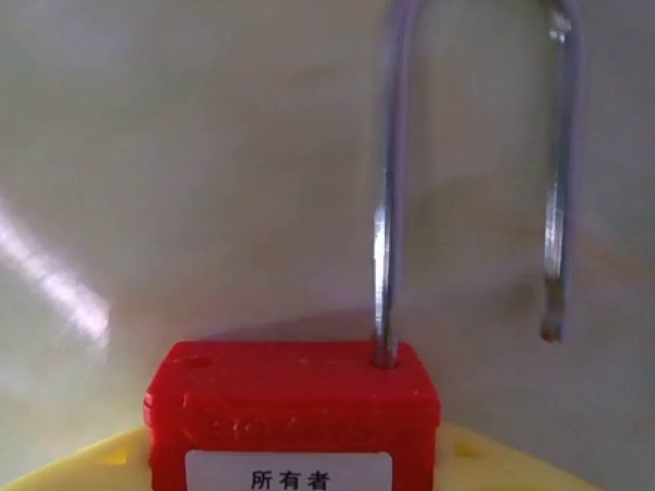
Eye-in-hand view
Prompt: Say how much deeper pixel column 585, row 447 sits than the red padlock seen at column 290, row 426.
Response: 2.9 centimeters, approximately.

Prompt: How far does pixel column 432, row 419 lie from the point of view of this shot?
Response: The depth is 7.4 centimeters.

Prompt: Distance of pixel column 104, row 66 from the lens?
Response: Looks like 8.1 centimeters.

